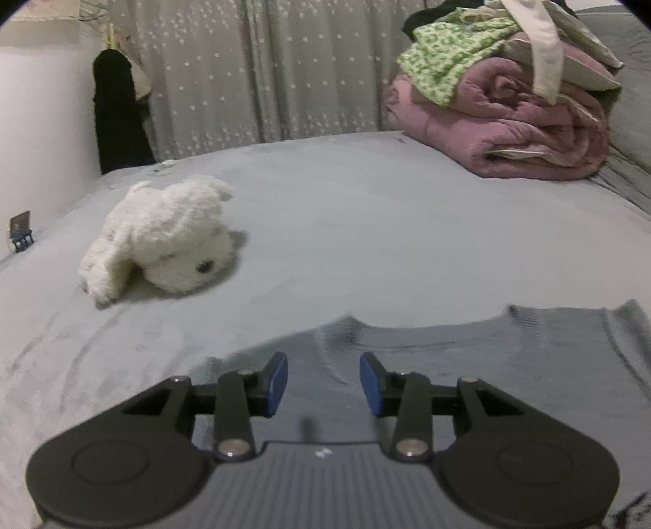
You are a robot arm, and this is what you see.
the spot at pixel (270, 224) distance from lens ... 44.1cm.
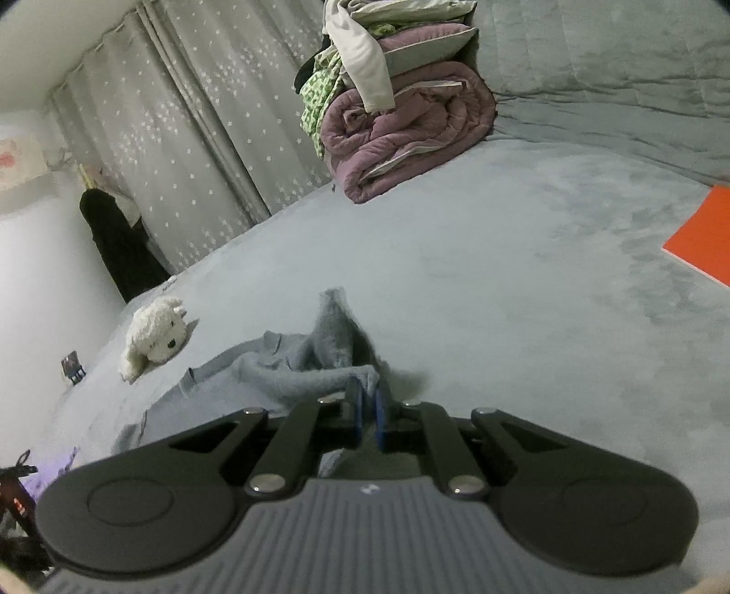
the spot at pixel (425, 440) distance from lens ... 7.4cm.
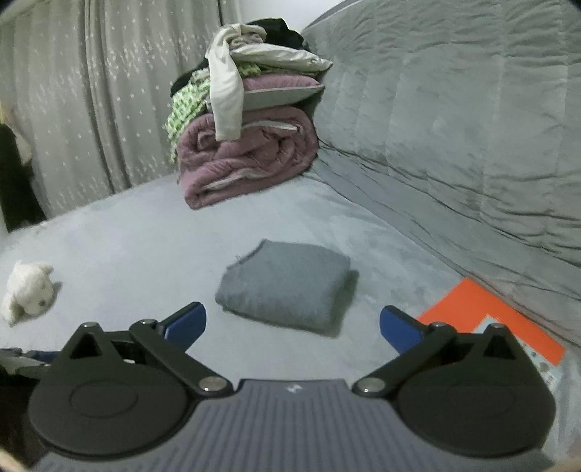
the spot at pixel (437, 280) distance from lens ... 39.4cm.
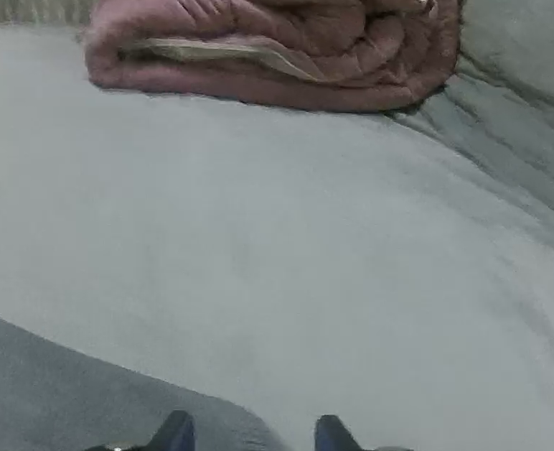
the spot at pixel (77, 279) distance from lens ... 23.5cm.
